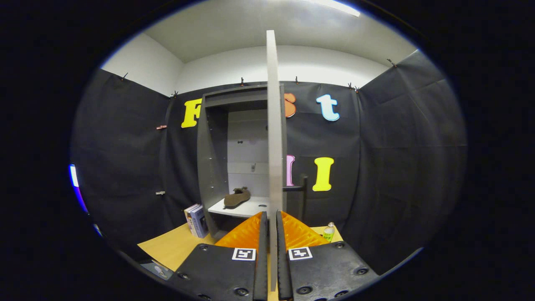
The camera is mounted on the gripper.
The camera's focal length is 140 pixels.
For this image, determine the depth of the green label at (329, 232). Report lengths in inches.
21.5
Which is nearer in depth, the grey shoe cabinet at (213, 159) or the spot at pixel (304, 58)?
grey shoe cabinet at (213, 159)
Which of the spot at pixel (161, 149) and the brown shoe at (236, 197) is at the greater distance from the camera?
spot at pixel (161, 149)
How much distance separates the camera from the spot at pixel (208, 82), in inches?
39.4
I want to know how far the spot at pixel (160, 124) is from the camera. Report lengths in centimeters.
91.8
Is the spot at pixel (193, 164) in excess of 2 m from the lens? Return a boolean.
false
